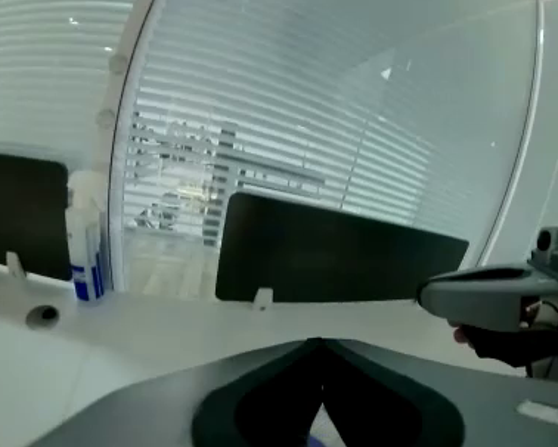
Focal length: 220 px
distance camera to the point at (380, 87) - 16 inches
the point at (123, 177) camera distance - 15 inches
more remote of the point at (430, 250) and the point at (194, 273) - the point at (430, 250)
the point at (427, 185) depth from viewpoint - 20 inches
the point at (514, 191) camera range - 23 inches
